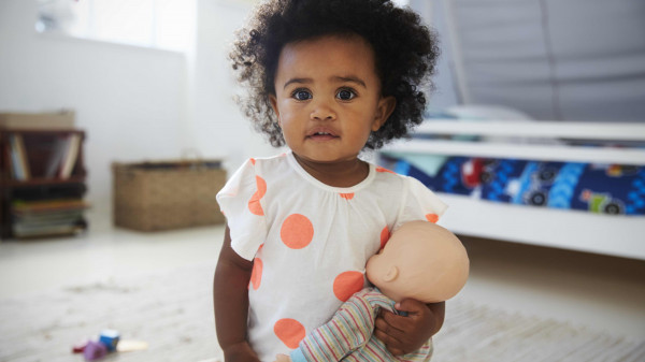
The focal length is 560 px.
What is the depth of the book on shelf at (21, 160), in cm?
250.6
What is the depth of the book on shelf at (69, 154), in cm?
263.9
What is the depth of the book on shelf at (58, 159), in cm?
265.8
